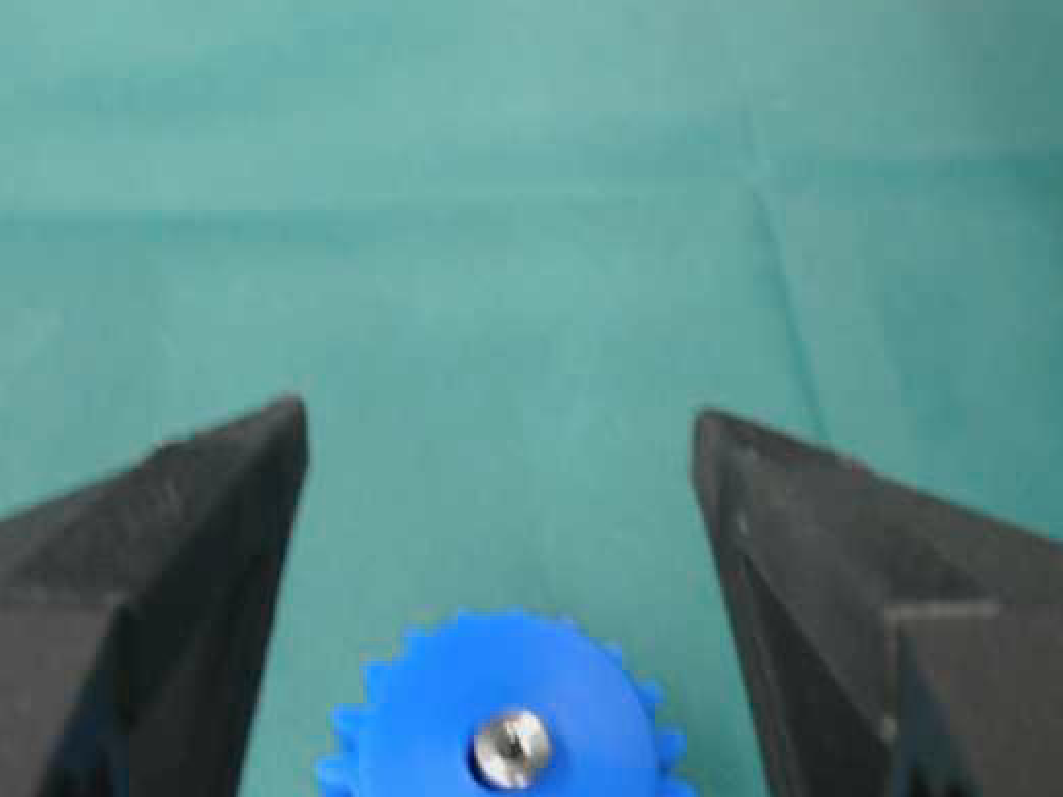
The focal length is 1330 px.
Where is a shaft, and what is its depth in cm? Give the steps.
Location: (512, 746)
Edge pixels: (483, 779), (541, 721)
Apparent size = sqrt((541 - 483)^2 + (779 - 721)^2) = 82 px
Physical size: about 1.3 cm
Distance = focal length * physical size / apparent size = 1330 * 1.3 / 82 = 21.1 cm
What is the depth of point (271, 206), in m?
0.336
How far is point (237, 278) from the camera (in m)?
0.323
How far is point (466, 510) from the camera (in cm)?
28.9
